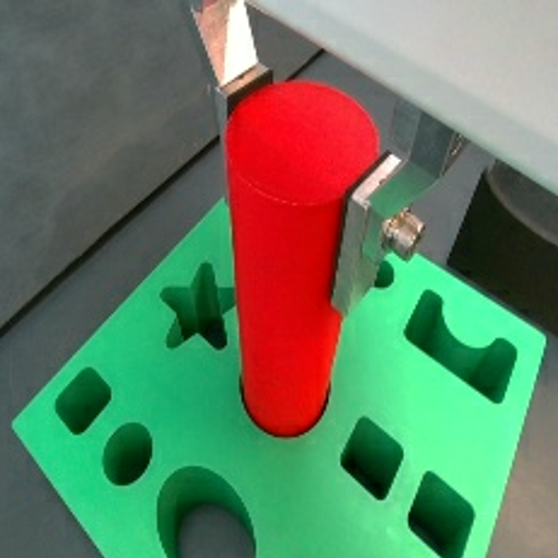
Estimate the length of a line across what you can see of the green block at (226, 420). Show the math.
Real span: about 25.2 cm
Opposite edges: (58, 374), (501, 496)
Apparent span = sqrt((501 - 58)^2 + (496 - 374)^2) = 459 px
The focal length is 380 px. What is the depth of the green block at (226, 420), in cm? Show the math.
Depth = focal length * real span / apparent span = 380 * 25.2 / 459 = 20.9 cm
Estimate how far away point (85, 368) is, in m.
0.23
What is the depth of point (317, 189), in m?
0.11
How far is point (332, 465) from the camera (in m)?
0.20
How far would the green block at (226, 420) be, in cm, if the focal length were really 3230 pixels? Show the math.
Depth = focal length * real span / apparent span = 3230 * 25.2 / 459 = 177.3 cm
